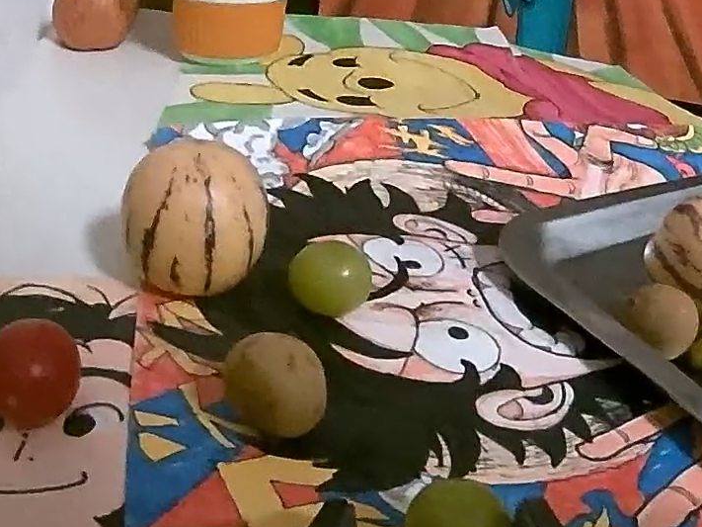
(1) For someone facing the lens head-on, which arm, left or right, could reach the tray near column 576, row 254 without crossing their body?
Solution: left
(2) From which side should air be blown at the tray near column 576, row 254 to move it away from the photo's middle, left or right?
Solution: left
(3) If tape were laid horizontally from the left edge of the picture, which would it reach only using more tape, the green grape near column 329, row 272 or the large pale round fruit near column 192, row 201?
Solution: the green grape
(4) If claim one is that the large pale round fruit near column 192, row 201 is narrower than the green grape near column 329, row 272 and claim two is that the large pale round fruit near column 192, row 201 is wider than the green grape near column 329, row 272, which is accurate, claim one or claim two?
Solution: claim two
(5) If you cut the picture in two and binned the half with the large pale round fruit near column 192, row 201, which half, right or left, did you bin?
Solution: left
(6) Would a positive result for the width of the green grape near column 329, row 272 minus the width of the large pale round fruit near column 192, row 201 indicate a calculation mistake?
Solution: yes
